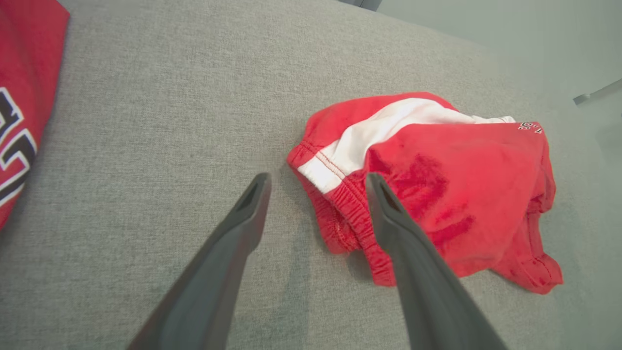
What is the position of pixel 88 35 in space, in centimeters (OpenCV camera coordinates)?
(-17.1, -10.2, 17.2)

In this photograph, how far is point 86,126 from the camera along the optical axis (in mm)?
149

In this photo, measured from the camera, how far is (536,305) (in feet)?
0.76

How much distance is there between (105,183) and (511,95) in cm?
50.1

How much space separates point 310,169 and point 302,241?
5.9 cm

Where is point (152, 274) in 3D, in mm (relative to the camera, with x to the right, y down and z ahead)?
(-93, 63, 136)

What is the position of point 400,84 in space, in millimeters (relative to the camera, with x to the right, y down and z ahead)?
(100, -93, 265)

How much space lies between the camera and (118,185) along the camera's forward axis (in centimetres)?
14.4

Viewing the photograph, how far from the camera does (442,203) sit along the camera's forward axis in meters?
0.13

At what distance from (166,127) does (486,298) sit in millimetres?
302

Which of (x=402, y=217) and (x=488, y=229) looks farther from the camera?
(x=488, y=229)

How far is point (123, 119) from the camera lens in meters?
0.16

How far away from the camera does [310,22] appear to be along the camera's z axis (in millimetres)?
262

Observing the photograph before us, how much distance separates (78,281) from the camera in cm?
12.4

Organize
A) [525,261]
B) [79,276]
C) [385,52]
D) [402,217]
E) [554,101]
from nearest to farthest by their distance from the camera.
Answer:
[402,217], [79,276], [525,261], [385,52], [554,101]

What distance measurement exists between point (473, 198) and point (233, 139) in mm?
163

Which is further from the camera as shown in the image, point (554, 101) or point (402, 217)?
point (554, 101)

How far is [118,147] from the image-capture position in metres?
0.15

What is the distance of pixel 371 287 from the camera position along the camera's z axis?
176mm

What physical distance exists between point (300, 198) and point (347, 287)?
0.07 meters

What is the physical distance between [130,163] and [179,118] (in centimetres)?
4.4

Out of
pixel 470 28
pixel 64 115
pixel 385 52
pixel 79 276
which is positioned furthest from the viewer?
pixel 470 28

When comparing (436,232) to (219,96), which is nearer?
(436,232)
